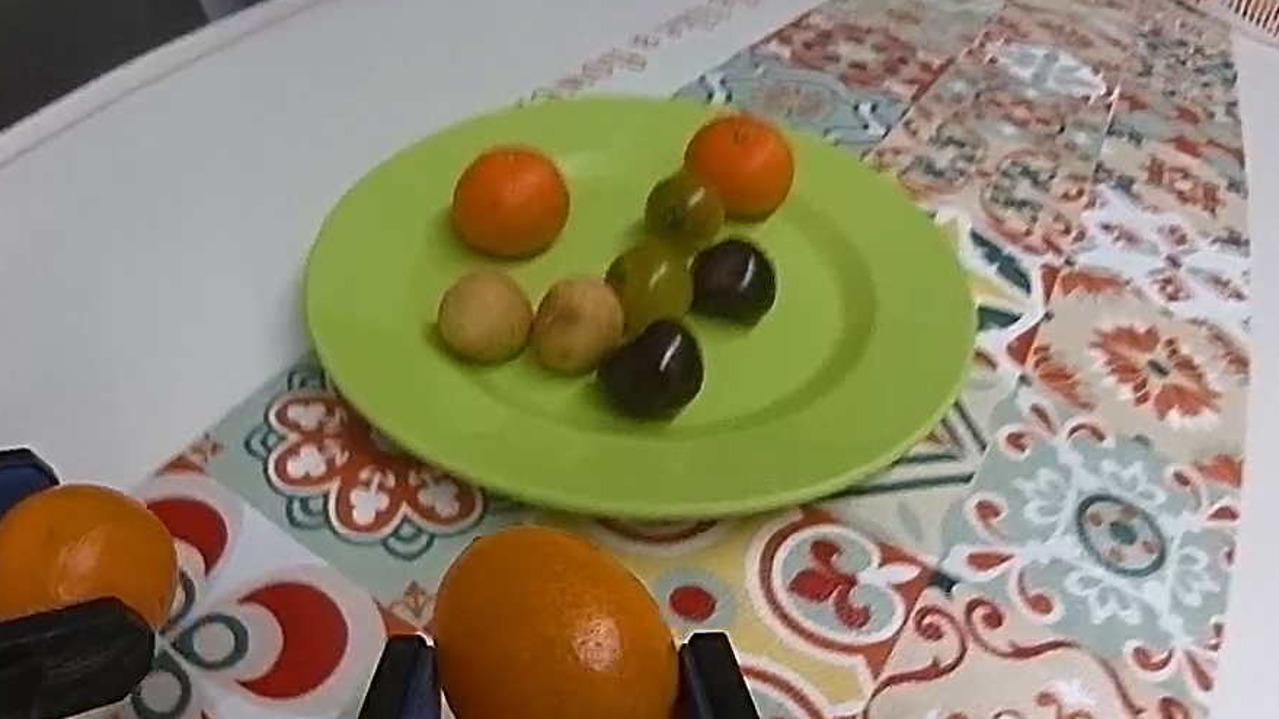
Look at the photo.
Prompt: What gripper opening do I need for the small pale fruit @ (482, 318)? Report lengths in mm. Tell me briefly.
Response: roughly 28 mm

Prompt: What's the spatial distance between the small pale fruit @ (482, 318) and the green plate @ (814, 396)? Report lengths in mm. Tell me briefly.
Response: About 99 mm, straight-line.

